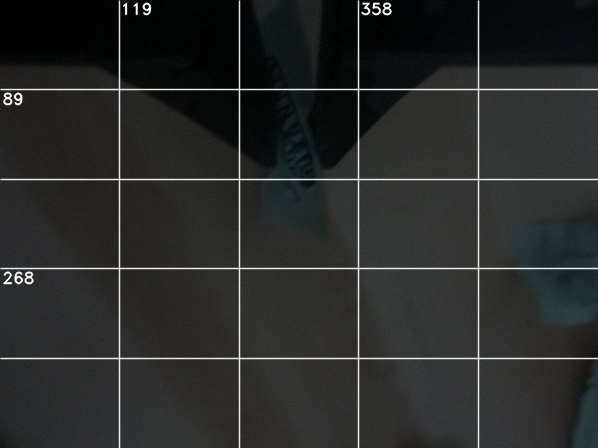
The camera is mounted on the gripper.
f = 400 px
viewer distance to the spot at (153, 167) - 12.0 centimetres
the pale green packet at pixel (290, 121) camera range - 10.2 centimetres
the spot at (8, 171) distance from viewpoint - 12.2 centimetres
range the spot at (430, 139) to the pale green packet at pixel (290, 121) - 4.3 centimetres
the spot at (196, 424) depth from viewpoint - 15.0 centimetres
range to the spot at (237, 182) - 12.1 centimetres
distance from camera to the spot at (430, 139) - 11.5 centimetres
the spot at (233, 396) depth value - 14.6 centimetres
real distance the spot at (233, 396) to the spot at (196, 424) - 1.9 centimetres
